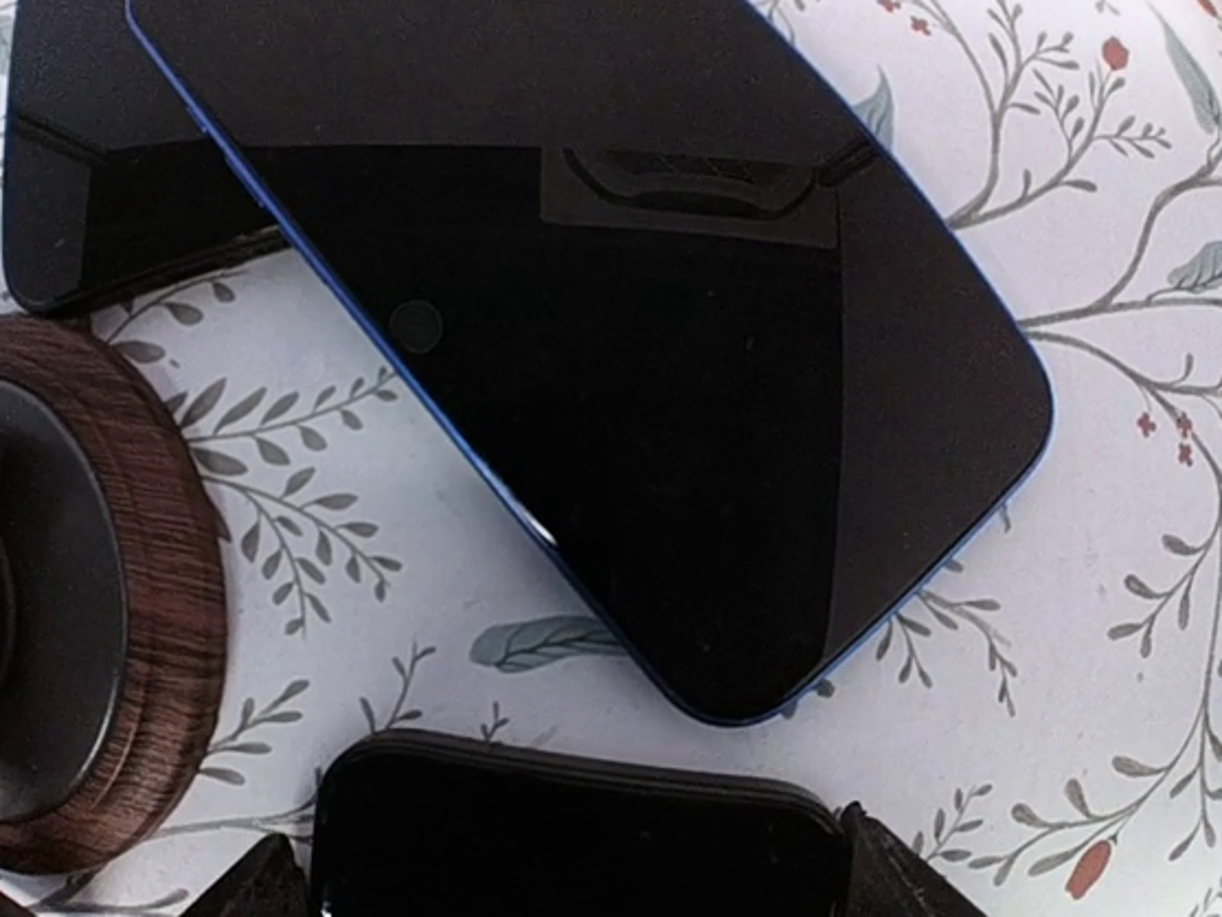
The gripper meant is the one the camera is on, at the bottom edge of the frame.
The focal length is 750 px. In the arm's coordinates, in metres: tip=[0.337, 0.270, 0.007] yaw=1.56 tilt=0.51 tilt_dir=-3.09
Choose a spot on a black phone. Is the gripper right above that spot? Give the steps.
Black phone: at (727, 365)
Spot straight below the gripper: (571, 874)
Gap right in the image ≈ 0.020 m
Gap up in the image ≈ 0.066 m
Image right, in the arm's axes = (cos(yaw), sin(yaw)) = (cos(1.56), sin(1.56)) = (0.011, 1.000)
Image up, in the arm's axes = (-sin(yaw), cos(yaw)) = (-1.000, 0.011)
Move = gap right × image right + gap up × image up = 0.020 × (0.011, 1.000) + 0.066 × (-1.000, 0.011) = (-0.066, 0.021) m
Goal = tip + move = (0.337, 0.270) + (-0.066, 0.021) = (0.271, 0.291) m
Distance to move = √((-0.066)² + 0.021²) = 0.069 m
Lined up (within 0.02 m)? 0.069 ≥ 0.02, so no
